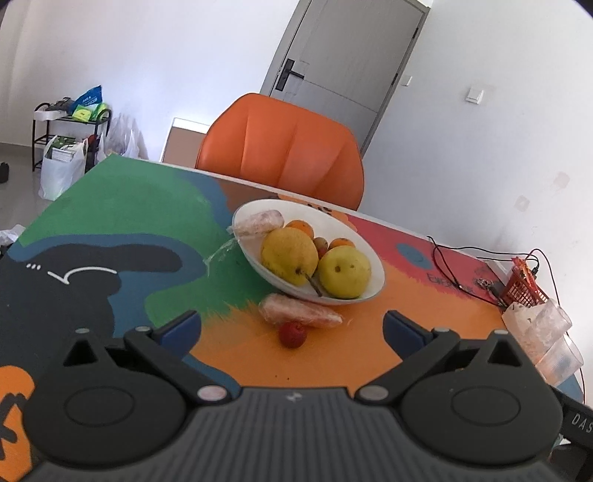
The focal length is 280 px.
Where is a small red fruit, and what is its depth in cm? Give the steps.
Pixel: (293, 333)
Endpoints: (278, 334), (306, 334)
Size in pixels = 306 - 278 = 28 px
Actual size ~ 2.5 cm
Distance from the camera = focal length * actual size / size in pixels = 280 * 2.5 / 28 = 25.0 cm
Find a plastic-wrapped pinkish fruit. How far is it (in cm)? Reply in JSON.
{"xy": [277, 308], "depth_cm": 24.5}
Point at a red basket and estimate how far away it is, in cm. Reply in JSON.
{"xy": [517, 290], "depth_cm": 52.7}
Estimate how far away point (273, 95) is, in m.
1.63
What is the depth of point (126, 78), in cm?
133.2
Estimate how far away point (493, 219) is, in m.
0.88
